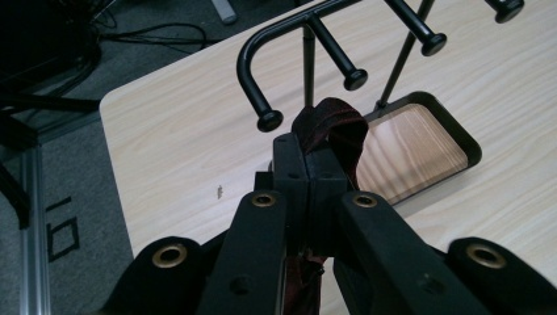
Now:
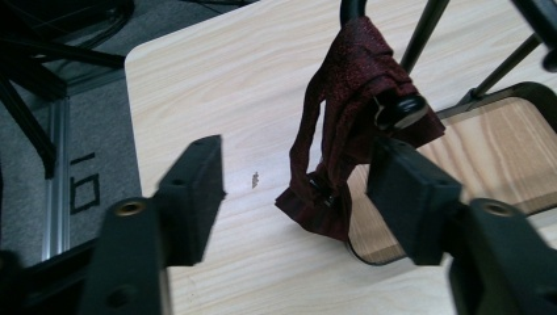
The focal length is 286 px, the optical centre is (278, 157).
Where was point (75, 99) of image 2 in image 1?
[47, 146]
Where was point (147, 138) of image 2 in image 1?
[125, 169]
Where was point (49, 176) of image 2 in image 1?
[24, 226]
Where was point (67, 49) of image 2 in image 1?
[36, 99]
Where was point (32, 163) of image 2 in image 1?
[4, 215]
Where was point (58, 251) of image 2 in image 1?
[38, 302]
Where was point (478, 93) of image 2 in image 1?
[382, 103]
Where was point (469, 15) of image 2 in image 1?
[377, 43]
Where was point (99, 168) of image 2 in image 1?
[76, 211]
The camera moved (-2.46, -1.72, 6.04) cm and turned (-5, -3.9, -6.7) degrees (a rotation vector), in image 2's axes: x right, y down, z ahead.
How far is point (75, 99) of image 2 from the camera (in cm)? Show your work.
Same point in image 1: (47, 146)
Lens distortion: small
Without the rotation = (47, 146) rotated by (5, 3.9, 6.7) degrees = (79, 97)
Disparity in x = 79 - 75 = 4 px, too small to triangulate
Estimated depth ≈ 116.5 cm
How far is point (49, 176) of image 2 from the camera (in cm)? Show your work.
Same point in image 1: (24, 226)
Lens distortion: small
Without the rotation = (24, 226) rotated by (5, 3.9, 6.7) degrees = (55, 170)
Disparity in x = 55 - 49 = 6 px, too small to triangulate
Estimated depth ≈ 104.2 cm
